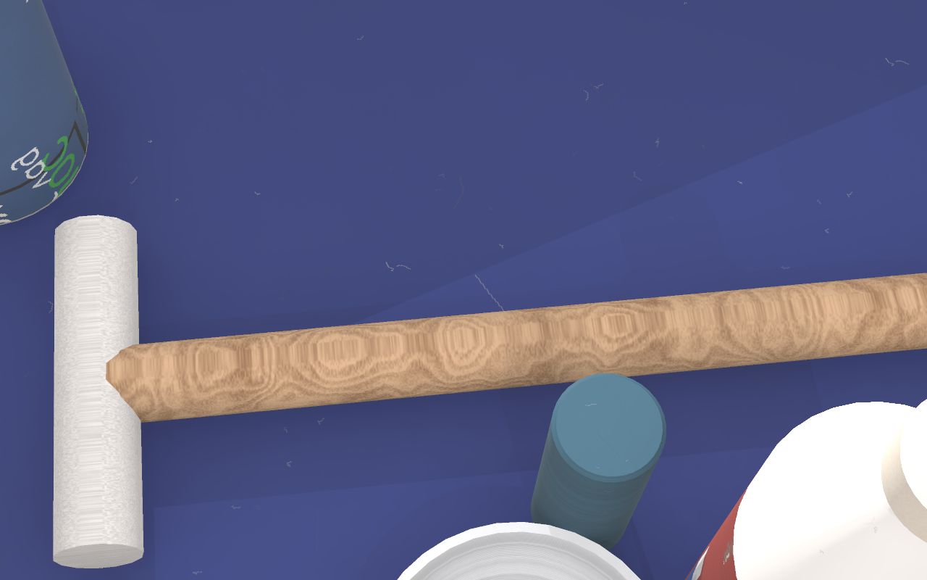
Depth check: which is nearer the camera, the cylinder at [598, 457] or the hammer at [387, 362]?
the cylinder
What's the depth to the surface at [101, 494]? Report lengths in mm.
440 mm
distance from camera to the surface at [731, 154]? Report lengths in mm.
527 mm
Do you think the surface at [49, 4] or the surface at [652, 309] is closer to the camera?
the surface at [652, 309]
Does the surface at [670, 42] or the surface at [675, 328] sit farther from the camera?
the surface at [670, 42]
